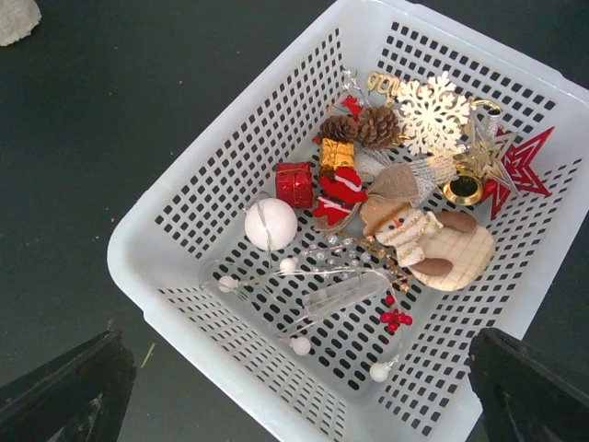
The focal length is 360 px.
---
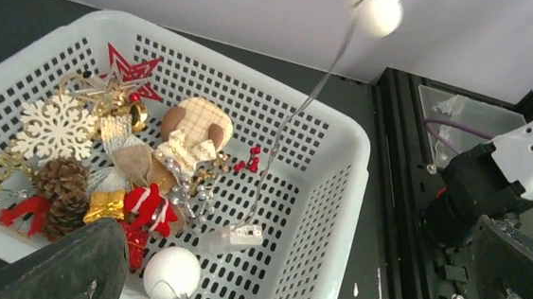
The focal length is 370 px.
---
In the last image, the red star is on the left.
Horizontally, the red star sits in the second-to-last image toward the right.
